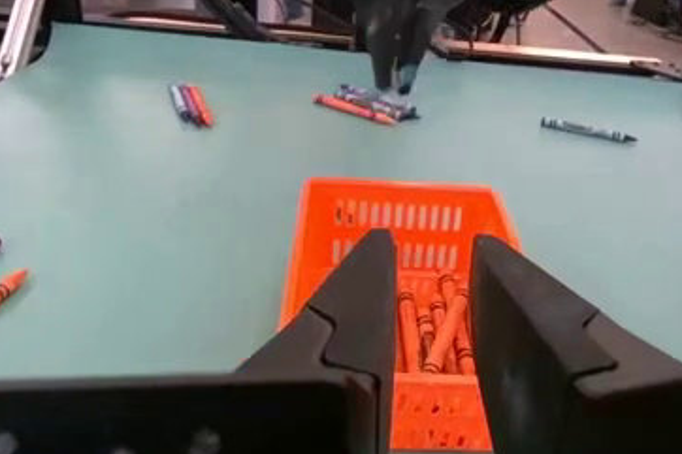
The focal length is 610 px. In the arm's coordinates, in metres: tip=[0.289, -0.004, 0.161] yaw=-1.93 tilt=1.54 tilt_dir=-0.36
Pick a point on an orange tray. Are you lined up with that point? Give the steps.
Orange tray: pixel (417, 285)
Going straight down, the gripper lands: below the picture
Gap right in the picture ≈ 0.021 m
Gap up in the picture ≈ 0.202 m
Picture right, in the arm's axes = (cos(yaw), sin(yaw)) = (cos(-1.93), sin(-1.93)) = (-0.352, -0.936)
Picture up, in the arm's axes = (-sin(yaw), cos(yaw)) = (0.936, -0.352)
Move = gap right × picture right + gap up × picture up = 0.021 × (-0.352, -0.936) + 0.202 × (0.936, -0.352) = (0.182, -0.091) m
Target = tip + move = (0.289, -0.004) + (0.182, -0.091) = (0.471, -0.095) m
Distance to move = √(0.182² + (-0.091)²) = 0.203 m
Lined up (within 0.02 m)? 0.203 ≥ 0.02, so no
